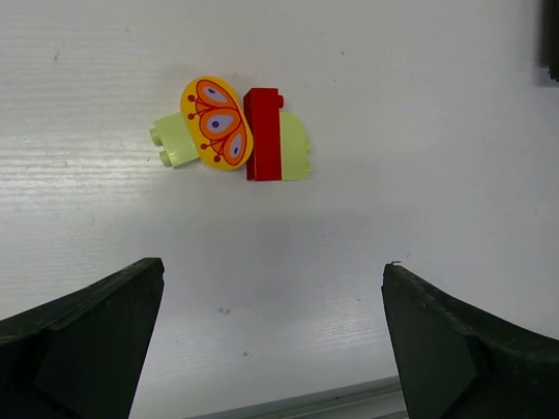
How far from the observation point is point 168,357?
30.6 centimetres

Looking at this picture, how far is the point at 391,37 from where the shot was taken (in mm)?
336

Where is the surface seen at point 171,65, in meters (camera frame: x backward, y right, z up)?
(-0.293, -0.077, 0.102)

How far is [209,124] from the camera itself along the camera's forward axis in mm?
272

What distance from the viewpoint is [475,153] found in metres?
0.36

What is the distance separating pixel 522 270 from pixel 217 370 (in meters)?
0.30

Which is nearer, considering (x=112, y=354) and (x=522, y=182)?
(x=112, y=354)

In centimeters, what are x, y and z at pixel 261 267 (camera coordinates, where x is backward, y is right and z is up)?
(-32.0, -1.4, -4.6)

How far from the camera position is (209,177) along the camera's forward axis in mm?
305

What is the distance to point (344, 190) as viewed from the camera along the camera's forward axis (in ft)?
1.10

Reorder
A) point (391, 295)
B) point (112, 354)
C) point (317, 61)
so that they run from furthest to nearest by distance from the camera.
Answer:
point (317, 61) > point (391, 295) > point (112, 354)

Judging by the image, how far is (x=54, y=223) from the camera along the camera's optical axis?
27.9 centimetres

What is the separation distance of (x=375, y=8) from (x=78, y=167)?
258 millimetres

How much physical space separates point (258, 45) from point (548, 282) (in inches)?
14.18

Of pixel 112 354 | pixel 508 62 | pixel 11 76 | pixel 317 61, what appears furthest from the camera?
pixel 508 62

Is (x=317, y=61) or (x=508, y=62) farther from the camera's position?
(x=508, y=62)

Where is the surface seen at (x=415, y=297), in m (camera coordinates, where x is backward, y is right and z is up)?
(-0.109, 0.037, -0.024)

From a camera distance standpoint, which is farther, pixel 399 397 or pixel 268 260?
pixel 399 397

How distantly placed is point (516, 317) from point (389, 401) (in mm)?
153

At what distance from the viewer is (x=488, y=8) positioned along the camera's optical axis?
358 millimetres

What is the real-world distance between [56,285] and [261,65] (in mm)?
216

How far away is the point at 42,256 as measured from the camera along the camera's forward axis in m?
0.28

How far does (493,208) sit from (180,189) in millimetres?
282
